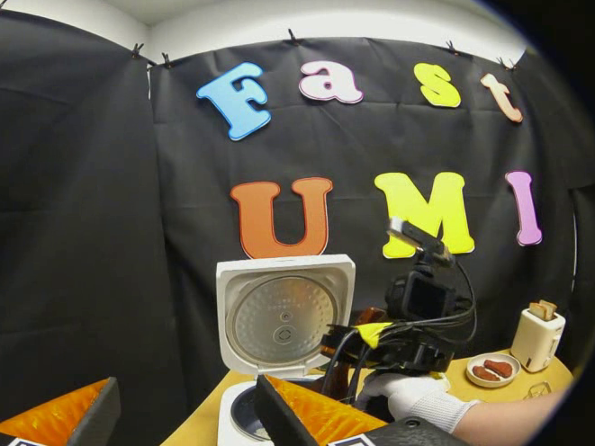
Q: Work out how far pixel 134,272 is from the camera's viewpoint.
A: 692 millimeters
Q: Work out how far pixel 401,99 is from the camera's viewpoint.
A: 906 millimeters
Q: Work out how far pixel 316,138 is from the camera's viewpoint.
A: 911 millimeters
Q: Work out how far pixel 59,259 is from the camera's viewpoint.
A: 485 millimeters
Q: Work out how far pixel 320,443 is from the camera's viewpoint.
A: 73 millimeters
